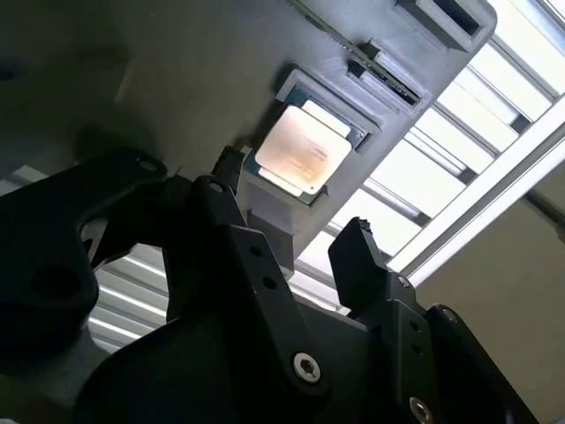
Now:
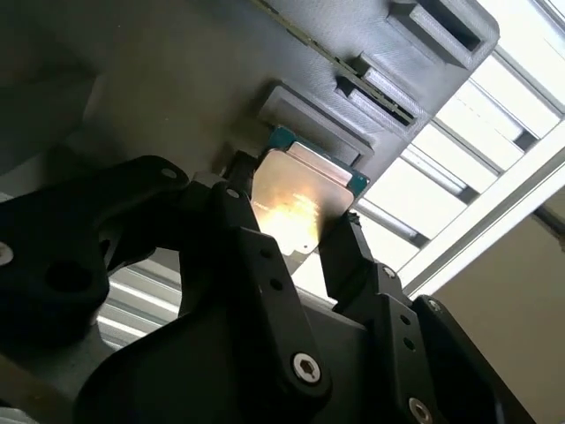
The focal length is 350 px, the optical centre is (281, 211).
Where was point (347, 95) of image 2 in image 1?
[358, 77]
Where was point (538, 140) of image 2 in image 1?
[531, 123]
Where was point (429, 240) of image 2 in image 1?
[430, 219]
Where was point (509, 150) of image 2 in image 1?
[505, 133]
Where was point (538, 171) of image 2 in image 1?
[532, 153]
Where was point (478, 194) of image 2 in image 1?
[477, 175]
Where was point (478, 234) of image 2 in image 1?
[476, 214]
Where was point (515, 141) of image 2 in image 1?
[510, 124]
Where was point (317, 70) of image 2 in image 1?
[330, 55]
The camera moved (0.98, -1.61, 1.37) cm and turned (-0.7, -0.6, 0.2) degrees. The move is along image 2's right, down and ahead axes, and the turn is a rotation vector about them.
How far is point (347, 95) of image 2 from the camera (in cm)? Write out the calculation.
Match in image 1: (358, 77)
Lens distortion: small
Without the rotation = (358, 77) rotated by (0.7, 0.6, -0.2) degrees = (362, 71)
Parallax in y = 71 - 95 = -24 px
Pixels from centre = 71 - 211 = -140 px
Depth = (focal length × move down - pixels from centre × move ahead) / parallax = (350 × (-1.61) - (-140) × 1.37) / (-24) = (-563.5 - (-191.8)) / (-24) = -371.7 / (-24) = 15.5 cm
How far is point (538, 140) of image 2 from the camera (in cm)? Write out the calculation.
Match in image 1: (531, 123)
Lens distortion: small
Without the rotation = (531, 123) rotated by (0.7, 0.6, -0.2) degrees = (537, 117)
Parallax in y = 117 - 140 = -23 px
Pixels from centre = 117 - 211 = -94 px
Depth = (focal length × move down - pixels from centre × move ahead) / parallax = (350 × (-1.61) - (-94) × 1.37) / (-23) = (-563.5 - (-128.78)) / (-23) = -434.72 / (-23) = 18.9 cm
